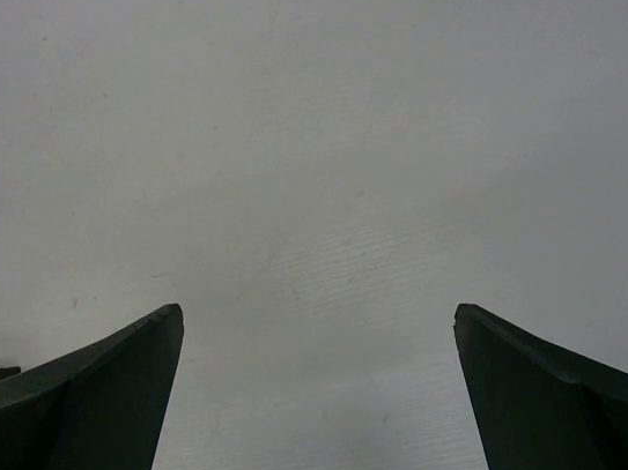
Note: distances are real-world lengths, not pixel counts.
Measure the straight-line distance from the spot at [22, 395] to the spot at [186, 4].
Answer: 35.1 centimeters.
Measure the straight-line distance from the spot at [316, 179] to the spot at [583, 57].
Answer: 20.8 centimeters.
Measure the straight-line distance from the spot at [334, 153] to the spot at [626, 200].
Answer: 19.7 centimeters.
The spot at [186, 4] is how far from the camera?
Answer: 35.7 centimeters.
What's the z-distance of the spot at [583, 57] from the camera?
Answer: 31.7 centimeters.
